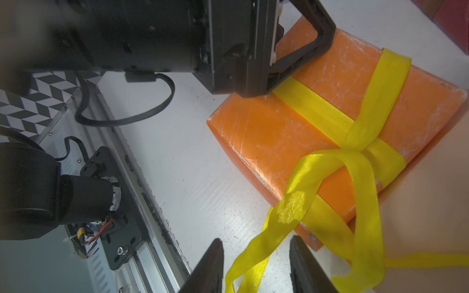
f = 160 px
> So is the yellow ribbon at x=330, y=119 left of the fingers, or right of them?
Right
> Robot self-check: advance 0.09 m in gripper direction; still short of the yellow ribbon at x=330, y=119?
No
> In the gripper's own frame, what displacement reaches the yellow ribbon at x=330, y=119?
Right 0.056 m, up 0.055 m and forward 0.053 m
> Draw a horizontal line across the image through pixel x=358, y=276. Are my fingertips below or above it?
Above
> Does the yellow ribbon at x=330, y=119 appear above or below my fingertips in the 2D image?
Above
